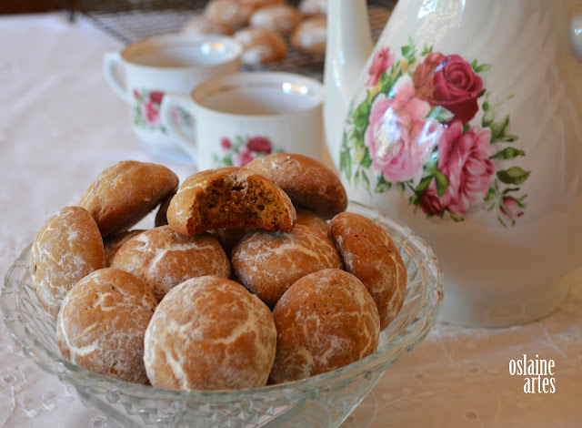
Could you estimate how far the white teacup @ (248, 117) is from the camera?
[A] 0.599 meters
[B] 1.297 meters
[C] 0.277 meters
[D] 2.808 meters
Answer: [A] 0.599 meters
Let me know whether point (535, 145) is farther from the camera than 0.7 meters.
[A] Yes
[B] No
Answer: [B] No
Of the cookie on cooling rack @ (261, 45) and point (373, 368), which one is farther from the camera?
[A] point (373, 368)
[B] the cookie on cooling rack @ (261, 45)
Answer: [B] the cookie on cooling rack @ (261, 45)
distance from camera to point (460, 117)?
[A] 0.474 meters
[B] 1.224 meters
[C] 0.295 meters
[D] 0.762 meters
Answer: [A] 0.474 meters
